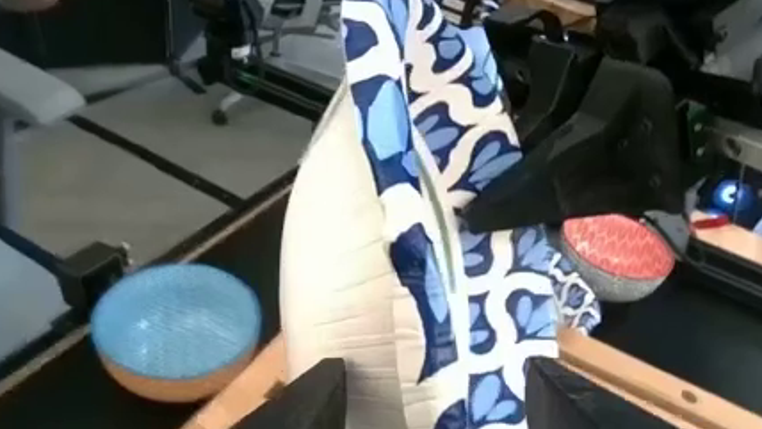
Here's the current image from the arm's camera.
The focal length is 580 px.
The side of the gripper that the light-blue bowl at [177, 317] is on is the left.
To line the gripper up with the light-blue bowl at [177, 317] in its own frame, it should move 18.6 cm to the left and 12.6 cm down.
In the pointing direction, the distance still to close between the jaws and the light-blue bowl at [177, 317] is 33.0 cm.
